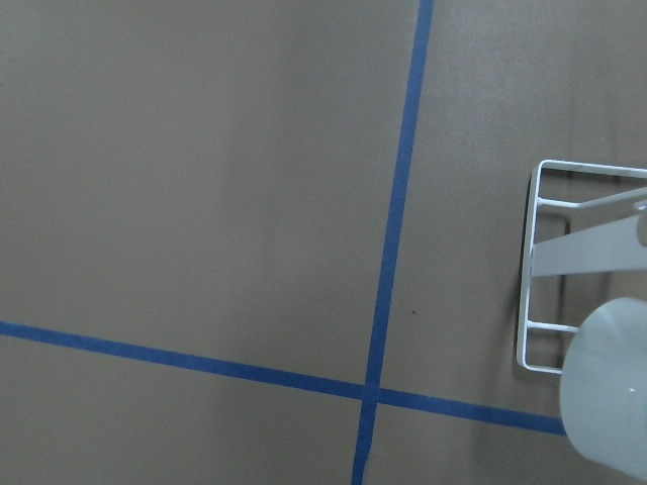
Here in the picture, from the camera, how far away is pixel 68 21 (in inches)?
14.48

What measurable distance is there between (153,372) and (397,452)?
0.574 ft

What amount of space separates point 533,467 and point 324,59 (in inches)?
11.97

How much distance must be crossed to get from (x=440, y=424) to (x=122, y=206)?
0.880ft

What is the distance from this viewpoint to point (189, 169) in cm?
34.1

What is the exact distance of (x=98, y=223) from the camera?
34.6 centimetres

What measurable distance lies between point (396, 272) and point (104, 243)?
8.38 inches

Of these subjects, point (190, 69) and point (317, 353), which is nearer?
point (317, 353)

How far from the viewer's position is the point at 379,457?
11.85 inches

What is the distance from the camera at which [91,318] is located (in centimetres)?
33.8

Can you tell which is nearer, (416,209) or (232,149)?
(416,209)

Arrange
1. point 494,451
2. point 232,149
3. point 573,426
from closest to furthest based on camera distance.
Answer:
1. point 573,426
2. point 494,451
3. point 232,149

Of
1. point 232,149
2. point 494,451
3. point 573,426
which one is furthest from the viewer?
point 232,149

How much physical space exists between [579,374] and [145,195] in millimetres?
294

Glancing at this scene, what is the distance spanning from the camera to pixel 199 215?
33.6 cm

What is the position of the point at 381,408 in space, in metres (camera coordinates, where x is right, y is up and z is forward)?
(0.037, -0.109, 0.304)

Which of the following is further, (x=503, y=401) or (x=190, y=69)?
(x=190, y=69)

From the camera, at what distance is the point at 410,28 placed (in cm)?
33.0

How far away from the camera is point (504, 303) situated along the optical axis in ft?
0.987

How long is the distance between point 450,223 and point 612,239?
0.129 meters

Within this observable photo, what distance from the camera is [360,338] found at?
0.311 m

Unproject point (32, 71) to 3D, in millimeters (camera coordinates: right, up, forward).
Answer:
(-230, 134, 367)

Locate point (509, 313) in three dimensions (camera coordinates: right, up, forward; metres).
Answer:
(0.118, -0.047, 0.300)
